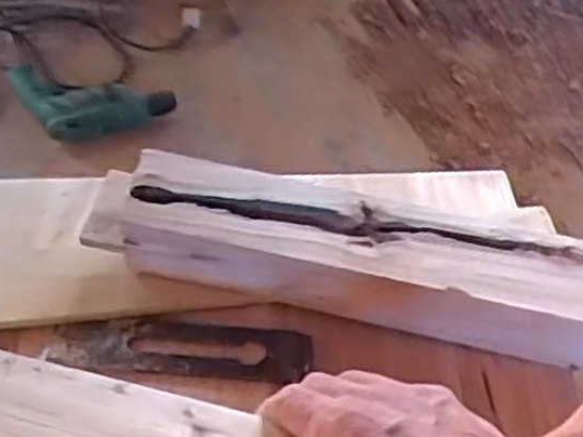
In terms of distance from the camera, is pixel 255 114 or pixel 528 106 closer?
pixel 255 114

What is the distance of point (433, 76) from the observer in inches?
60.58

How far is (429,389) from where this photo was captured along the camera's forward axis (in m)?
0.417

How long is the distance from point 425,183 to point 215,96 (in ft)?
2.540

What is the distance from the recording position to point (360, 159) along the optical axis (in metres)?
1.421

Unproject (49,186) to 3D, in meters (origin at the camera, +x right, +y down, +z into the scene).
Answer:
(-0.181, -0.024, 0.615)

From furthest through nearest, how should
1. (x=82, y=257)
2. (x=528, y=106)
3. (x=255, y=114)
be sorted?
(x=528, y=106) > (x=255, y=114) > (x=82, y=257)

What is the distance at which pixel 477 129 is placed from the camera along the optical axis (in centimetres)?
148.0

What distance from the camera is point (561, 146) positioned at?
1473 mm

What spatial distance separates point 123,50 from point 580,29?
2.867ft

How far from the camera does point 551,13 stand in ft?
5.272

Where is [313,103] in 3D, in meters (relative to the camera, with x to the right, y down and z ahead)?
(0.036, -0.194, 1.403)

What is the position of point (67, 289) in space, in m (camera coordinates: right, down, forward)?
(-0.150, 0.047, 0.551)

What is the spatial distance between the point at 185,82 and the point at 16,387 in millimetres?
974

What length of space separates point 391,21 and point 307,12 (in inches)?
6.84

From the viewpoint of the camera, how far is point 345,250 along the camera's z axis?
1.634 ft

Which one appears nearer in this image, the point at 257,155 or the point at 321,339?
the point at 321,339

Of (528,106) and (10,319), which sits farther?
(528,106)

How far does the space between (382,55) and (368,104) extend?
135mm

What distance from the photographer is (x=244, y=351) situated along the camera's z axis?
0.529m

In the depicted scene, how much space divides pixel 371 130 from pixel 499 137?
23.5 cm

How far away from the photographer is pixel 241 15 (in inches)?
59.22

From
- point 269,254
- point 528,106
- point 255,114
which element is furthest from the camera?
point 528,106
